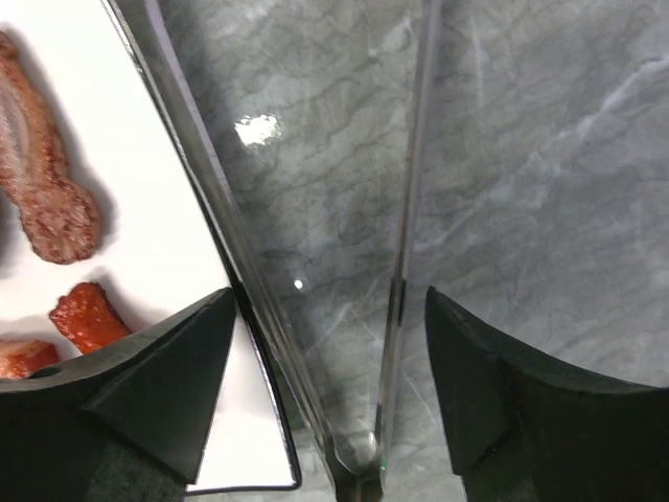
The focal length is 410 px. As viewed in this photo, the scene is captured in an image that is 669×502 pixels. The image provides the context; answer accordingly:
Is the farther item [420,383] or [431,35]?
[420,383]

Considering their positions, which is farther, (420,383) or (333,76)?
(420,383)

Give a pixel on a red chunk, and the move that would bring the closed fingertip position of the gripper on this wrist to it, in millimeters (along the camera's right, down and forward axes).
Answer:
(89,315), offset (-90, 7, 4)

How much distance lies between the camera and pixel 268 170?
15.5cm

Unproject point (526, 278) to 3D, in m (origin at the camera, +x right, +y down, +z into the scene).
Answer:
(0.072, 0.012, 0.159)

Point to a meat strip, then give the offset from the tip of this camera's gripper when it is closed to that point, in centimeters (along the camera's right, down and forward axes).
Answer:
(42, 189), offset (-10.0, -3.9, -0.7)

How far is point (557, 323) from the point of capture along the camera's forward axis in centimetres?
16.4

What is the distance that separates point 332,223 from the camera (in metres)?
0.158

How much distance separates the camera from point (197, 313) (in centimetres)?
11.7

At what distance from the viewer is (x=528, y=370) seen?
0.249ft

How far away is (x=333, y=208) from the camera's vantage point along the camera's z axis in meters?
0.157

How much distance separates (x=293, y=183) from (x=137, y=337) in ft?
0.260

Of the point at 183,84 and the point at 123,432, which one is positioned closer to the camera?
the point at 123,432

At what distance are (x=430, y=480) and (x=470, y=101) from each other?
0.166m

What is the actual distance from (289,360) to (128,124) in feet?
0.360

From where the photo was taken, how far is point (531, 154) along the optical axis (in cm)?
14.6

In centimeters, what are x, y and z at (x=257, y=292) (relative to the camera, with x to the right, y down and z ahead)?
(-3.4, 1.8, 16.7)

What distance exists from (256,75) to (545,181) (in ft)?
0.363

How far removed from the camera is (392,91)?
14.4cm
